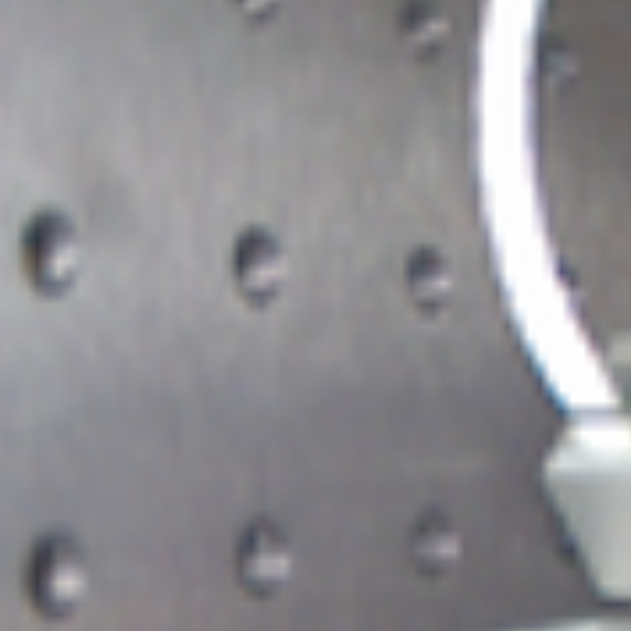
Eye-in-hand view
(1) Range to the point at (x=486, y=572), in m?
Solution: About 0.14 m
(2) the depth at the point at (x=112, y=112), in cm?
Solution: About 12 cm
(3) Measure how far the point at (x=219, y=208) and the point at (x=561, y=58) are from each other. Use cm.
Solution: About 6 cm
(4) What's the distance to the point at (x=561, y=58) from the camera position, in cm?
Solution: About 16 cm
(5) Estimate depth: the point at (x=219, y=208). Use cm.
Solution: About 12 cm
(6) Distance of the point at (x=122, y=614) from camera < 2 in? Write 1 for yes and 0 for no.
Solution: 0
